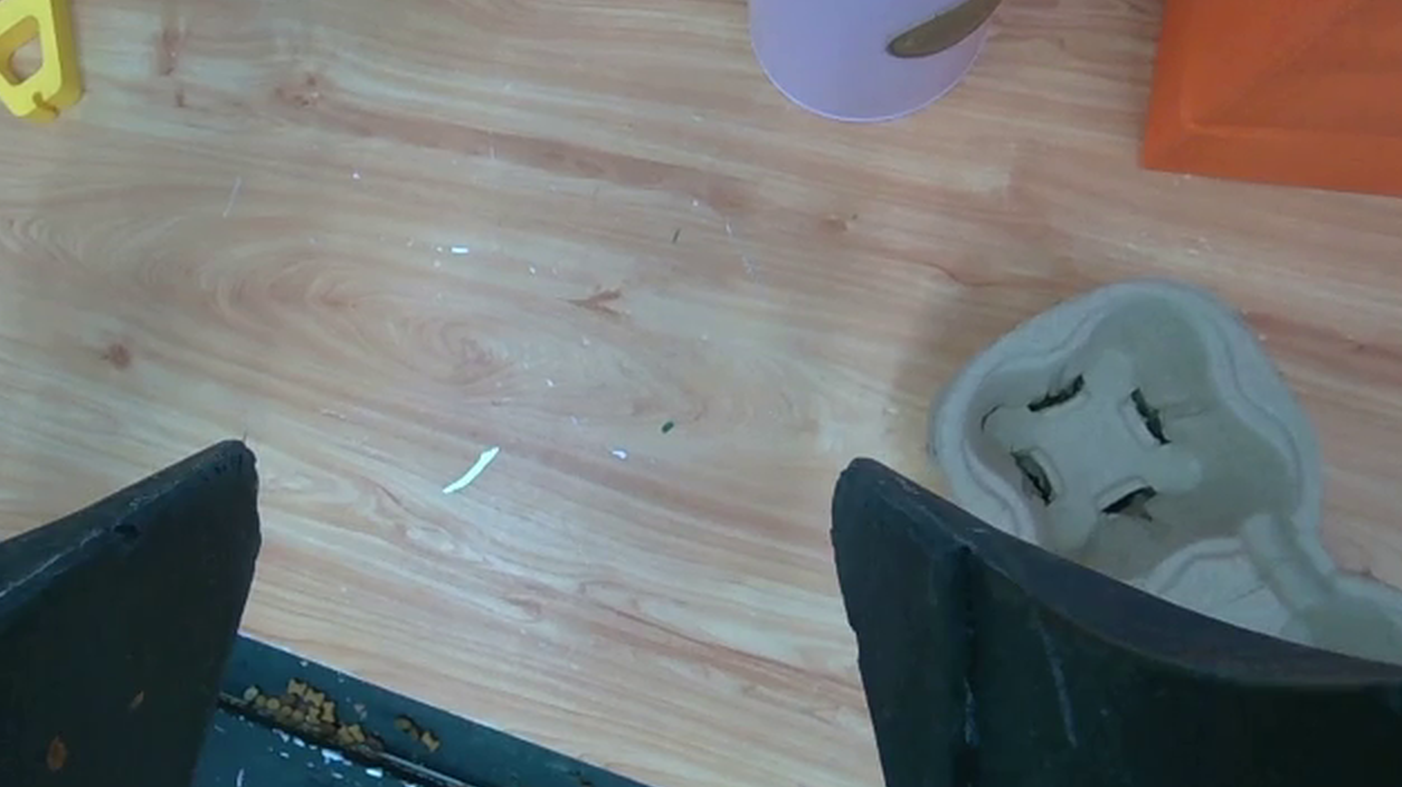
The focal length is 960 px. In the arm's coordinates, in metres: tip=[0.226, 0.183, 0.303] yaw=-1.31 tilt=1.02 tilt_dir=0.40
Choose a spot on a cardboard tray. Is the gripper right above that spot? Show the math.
Cardboard tray: at (1130, 421)
Where the gripper would land: (724, 471)
Gap right in the image ≈ 0.154 m
Gap up in the image ≈ 0.017 m
Image right, in the arm's axes = (cos(yaw), sin(yaw)) = (cos(-1.31), sin(-1.31)) = (0.258, -0.966)
Image up, in the arm's axes = (-sin(yaw), cos(yaw)) = (0.966, 0.258)
Move = gap right · image right + gap up · image up = 0.154 · (0.258, -0.966) + 0.017 · (0.966, 0.258) = (0.056, -0.144) m
Goal = tip + move = (0.226, 0.183) + (0.056, -0.144) = (0.282, 0.039) m
Distance to move = √(0.056² + (-0.144)²) = 0.155 m
Lined up (within 0.02 m)? 0.155 ≥ 0.02, so no
